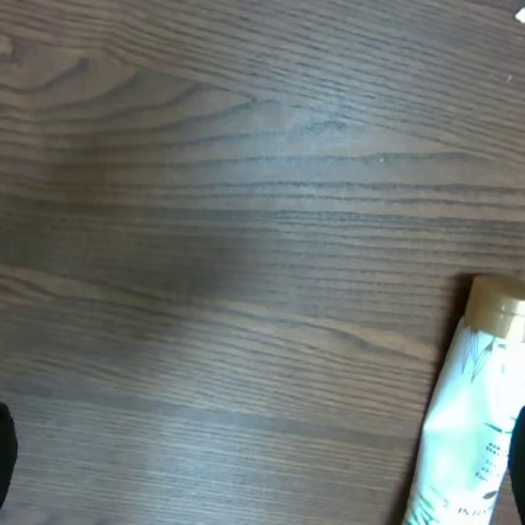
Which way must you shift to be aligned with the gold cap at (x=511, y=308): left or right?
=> right
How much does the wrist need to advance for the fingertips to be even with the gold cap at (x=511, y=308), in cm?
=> 15.9
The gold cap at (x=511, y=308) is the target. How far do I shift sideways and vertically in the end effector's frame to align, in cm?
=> 14.6 to the right, 6.8 down
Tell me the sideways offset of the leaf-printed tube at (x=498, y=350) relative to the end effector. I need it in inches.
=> 5.6 to the right
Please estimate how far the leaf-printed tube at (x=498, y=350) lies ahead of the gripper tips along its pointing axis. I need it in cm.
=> 15.3
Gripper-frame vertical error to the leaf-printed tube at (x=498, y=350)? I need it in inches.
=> 3.7 down
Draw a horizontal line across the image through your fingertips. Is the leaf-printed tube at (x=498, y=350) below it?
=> no
